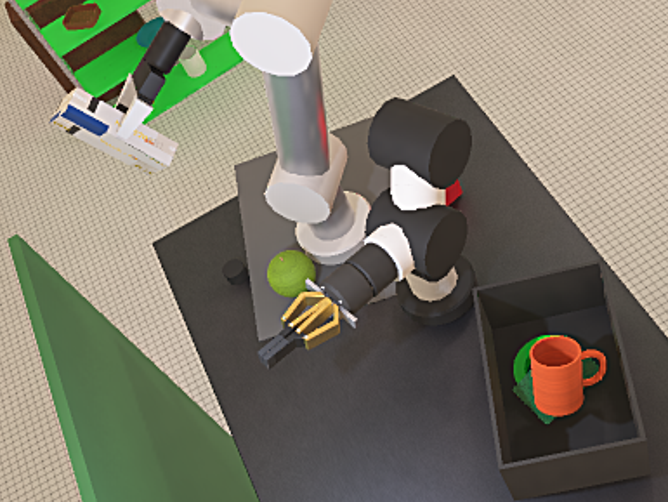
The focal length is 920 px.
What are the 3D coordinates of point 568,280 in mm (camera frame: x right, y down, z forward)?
(354, 43, 1365)

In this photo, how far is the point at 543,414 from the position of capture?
51.09 inches

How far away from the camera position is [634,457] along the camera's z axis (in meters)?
1.191

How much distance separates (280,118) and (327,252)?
308 millimetres

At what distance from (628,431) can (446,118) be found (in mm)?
521

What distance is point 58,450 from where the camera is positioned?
2672 millimetres

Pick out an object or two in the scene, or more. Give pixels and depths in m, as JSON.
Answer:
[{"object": "box", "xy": [104, 129], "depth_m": 1.546}, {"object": "mug", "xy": [561, 381], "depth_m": 1.208}]

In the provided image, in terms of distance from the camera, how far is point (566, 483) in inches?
49.18

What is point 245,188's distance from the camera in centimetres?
183.8

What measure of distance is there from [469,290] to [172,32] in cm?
62.2

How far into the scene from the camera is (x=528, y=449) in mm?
1324

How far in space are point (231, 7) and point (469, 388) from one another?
65.3cm

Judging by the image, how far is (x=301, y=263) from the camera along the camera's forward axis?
1593mm

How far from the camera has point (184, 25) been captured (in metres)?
1.517

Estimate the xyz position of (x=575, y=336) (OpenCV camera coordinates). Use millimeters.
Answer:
(377, 132, 1406)
